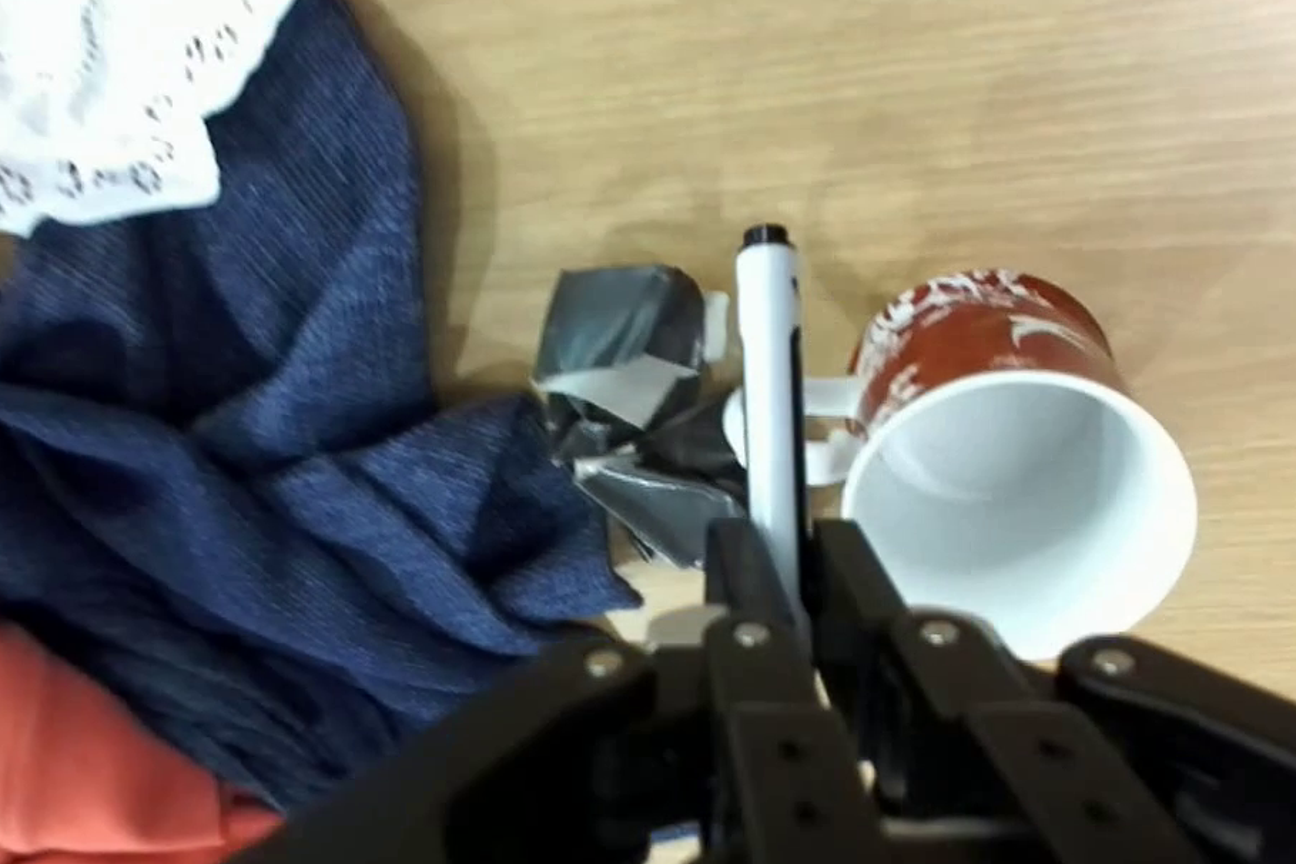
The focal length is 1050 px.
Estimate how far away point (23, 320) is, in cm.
37.9
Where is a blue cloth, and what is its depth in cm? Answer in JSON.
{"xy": [288, 548], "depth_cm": 40.2}
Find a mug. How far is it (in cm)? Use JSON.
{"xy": [1011, 474], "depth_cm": 36.9}
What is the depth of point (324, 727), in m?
0.447
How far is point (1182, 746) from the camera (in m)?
0.110
